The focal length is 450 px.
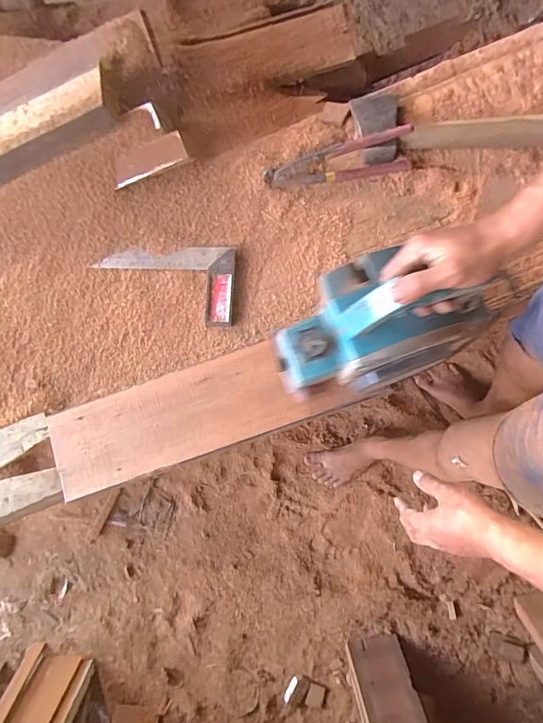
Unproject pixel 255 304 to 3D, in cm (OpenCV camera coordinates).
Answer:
(-2.4, -8.5, 67.3)

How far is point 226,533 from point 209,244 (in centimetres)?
83.0

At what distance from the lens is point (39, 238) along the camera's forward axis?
69.5 centimetres

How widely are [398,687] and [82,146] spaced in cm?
128.0

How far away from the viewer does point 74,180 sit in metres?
0.670

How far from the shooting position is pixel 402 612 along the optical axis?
44.97 inches

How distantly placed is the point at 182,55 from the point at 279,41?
0.184 m

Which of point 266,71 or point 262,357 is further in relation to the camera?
point 266,71

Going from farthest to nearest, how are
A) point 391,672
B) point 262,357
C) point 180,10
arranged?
point 391,672 > point 180,10 > point 262,357

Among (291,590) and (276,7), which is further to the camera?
(291,590)

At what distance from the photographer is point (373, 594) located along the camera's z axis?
1148mm

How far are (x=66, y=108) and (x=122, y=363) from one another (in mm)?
359

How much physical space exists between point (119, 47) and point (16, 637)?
52.48 inches

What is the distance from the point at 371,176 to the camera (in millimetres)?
687

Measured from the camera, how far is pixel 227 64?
31.54 inches

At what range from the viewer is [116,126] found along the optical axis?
0.637 metres

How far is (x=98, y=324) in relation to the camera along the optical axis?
2.231 ft

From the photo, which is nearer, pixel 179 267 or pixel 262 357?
pixel 262 357

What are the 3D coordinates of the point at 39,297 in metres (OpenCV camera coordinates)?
(-0.357, -0.099, 0.692)

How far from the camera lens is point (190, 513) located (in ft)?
4.013

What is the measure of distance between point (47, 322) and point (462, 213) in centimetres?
64.7

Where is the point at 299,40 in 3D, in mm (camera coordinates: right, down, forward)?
(53, -599, 839)

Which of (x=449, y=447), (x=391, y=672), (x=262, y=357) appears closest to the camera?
(x=262, y=357)
